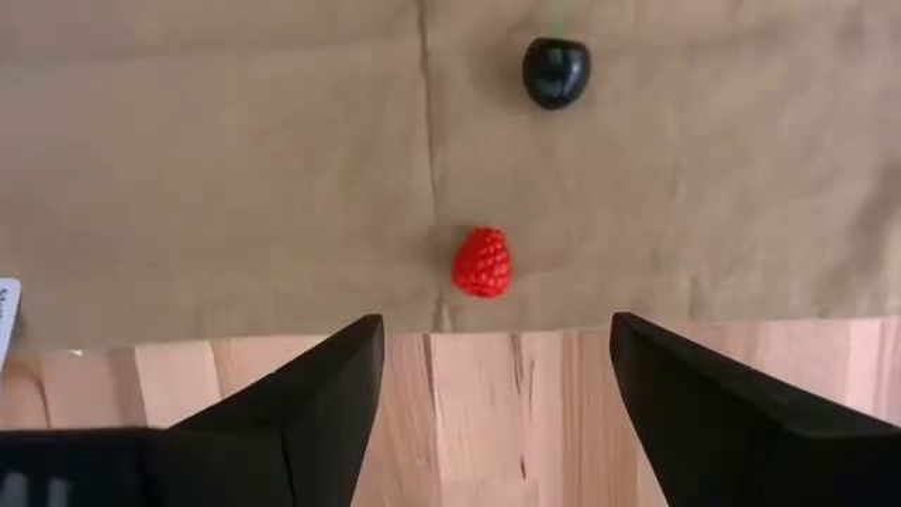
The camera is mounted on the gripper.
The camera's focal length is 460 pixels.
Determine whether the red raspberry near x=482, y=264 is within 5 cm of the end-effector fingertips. no
